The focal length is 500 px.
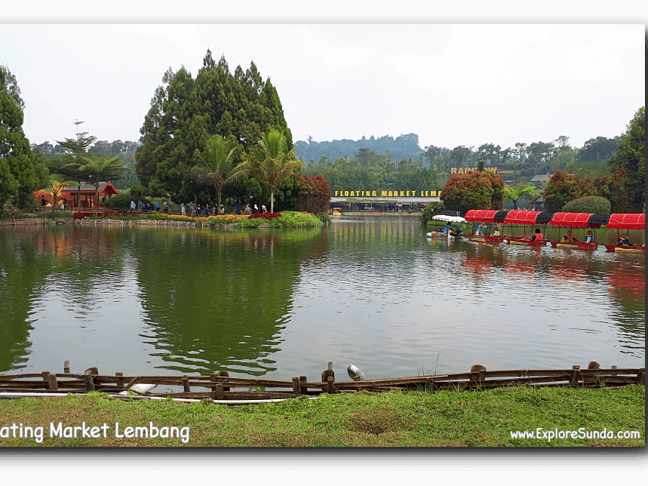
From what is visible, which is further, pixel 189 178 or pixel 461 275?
pixel 189 178

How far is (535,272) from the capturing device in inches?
886

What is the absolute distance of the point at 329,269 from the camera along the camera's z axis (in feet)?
74.0

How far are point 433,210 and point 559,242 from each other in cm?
2816

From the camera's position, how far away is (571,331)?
12.6 m

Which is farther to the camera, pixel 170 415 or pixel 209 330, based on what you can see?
pixel 209 330

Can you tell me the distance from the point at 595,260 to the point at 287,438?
25.4m

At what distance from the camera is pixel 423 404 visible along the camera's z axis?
7036mm

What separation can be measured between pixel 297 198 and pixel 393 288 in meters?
42.6

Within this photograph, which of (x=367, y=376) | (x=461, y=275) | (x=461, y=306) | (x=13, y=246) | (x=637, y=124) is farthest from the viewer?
(x=637, y=124)

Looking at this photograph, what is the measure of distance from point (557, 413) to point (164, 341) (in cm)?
816

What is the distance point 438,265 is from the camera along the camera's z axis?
24.7 metres

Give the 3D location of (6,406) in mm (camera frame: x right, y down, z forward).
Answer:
(-4059, 2086, 6338)

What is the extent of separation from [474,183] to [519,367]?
53009mm

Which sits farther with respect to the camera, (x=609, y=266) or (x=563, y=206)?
(x=563, y=206)

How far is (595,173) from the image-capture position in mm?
70721

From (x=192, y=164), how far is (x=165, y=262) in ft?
103

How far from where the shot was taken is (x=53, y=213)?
173 ft

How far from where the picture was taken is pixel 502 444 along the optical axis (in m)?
5.85

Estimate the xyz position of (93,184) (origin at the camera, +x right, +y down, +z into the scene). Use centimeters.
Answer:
(-2932, -745, 6343)

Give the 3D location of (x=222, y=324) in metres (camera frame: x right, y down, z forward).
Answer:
(-2.63, 2.11, 12.90)

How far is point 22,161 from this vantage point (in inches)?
1807

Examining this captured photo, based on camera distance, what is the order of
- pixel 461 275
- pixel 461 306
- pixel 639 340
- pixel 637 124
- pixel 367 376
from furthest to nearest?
pixel 637 124 → pixel 461 275 → pixel 461 306 → pixel 639 340 → pixel 367 376
